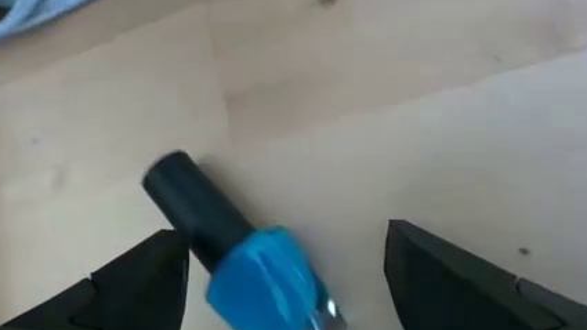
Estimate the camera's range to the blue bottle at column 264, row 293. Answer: It's about 9.5 cm away.
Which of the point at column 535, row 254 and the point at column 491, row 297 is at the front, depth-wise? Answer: It's the point at column 491, row 297.
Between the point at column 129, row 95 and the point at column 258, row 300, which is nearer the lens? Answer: Going with the point at column 258, row 300.
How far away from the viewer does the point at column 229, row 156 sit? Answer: About 11.1 cm.
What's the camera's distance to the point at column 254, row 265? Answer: Its depth is about 9.6 cm.
